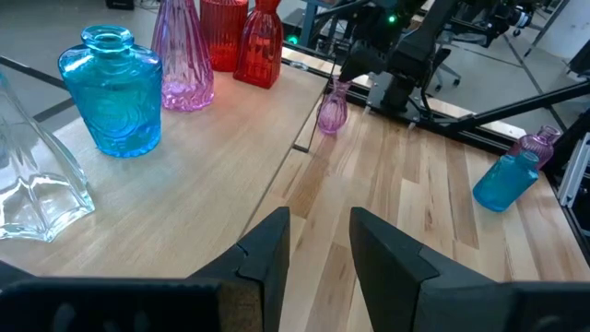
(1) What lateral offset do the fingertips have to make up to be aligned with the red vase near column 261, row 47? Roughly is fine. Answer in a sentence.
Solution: Relative to the jaws, the side-to-side position of the red vase near column 261, row 47 is 55 millimeters left.
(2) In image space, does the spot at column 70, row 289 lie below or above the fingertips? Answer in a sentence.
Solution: In the photo, the spot at column 70, row 289 is below the fingertips.
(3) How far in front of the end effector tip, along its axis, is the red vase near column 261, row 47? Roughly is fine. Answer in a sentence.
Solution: Looking down the gripper's axis, the fingertips are behind the red vase near column 261, row 47 by 295 millimeters.
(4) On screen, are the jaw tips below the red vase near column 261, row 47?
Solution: Yes.
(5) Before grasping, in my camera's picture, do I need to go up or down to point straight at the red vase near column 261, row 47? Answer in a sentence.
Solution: Aiming the end effector at the red vase near column 261, row 47 requires, in the camera image, a move up.
